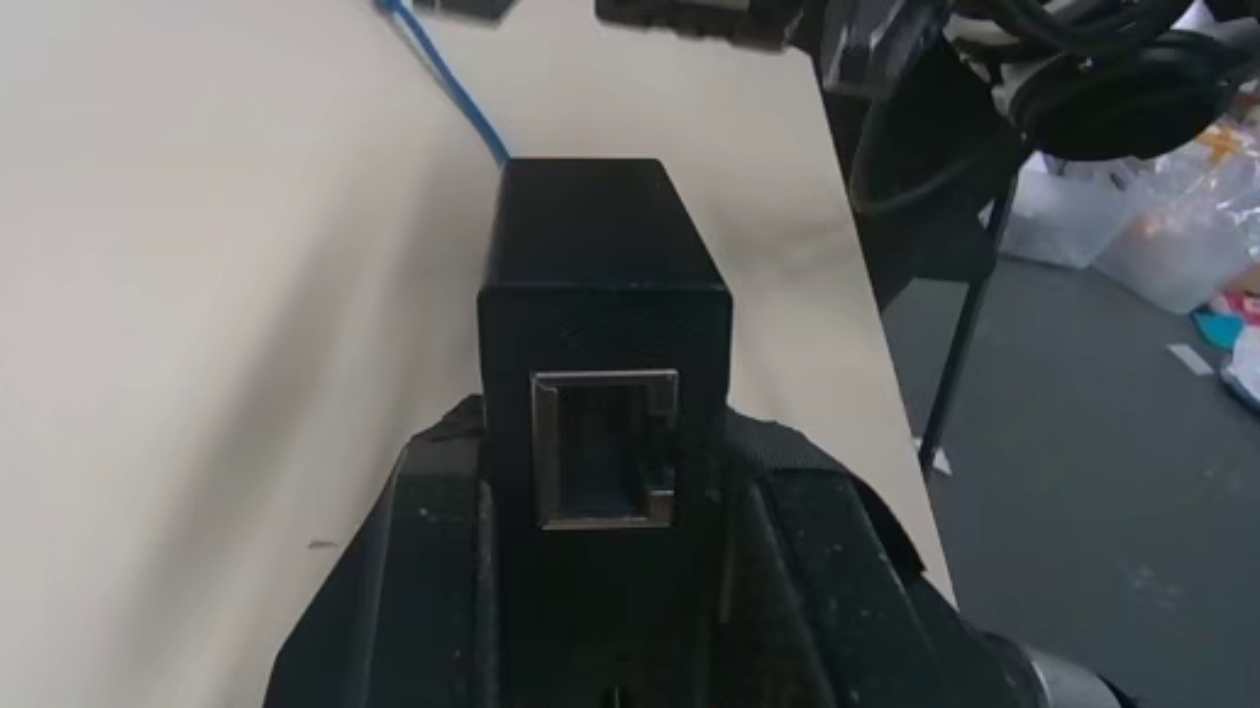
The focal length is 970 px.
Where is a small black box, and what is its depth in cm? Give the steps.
Position in the image: (604, 306)
Endpoints: (494, 498), (719, 498)
Size in pixels = 719 − 494 = 225 px
Actual size ≈ 1.8 cm
Depth = focal length × actual size ÷ size in pixels = 970 × 1.8 ÷ 225 = 7.8 cm
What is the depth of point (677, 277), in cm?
7.8
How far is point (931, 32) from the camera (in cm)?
11.5
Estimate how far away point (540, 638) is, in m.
0.084
